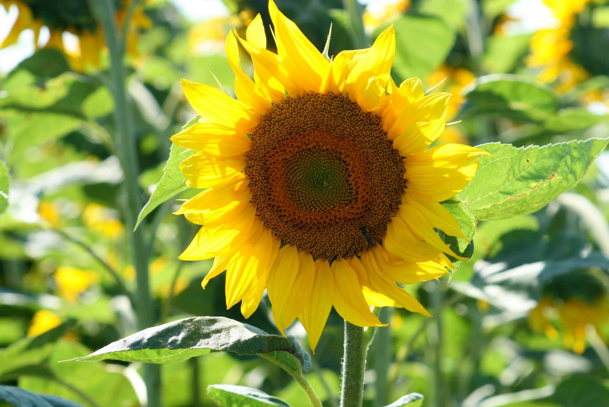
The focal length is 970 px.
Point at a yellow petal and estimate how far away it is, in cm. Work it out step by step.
Pixel: (318, 303)
Edges: (313, 352), (326, 260)
Span in pixels = √((326 - 313)² + (352 - 260)²) = 93 px
Physical span ≈ 7.0 cm
Depth = focal length · physical span / span in pixels = 970 · 7.0 / 93 = 73.0 cm
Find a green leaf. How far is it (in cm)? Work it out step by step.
Pixel: (200, 342)
Edges: (72, 359), (297, 342)
Span in pixels = √((297 - 72)² + (359 - 342)²) = 226 px
Physical span ≈ 15.4 cm
Depth = focal length · physical span / span in pixels = 970 · 15.4 / 226 = 66.1 cm
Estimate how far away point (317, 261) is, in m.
0.750
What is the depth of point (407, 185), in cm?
72.2
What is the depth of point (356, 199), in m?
0.751
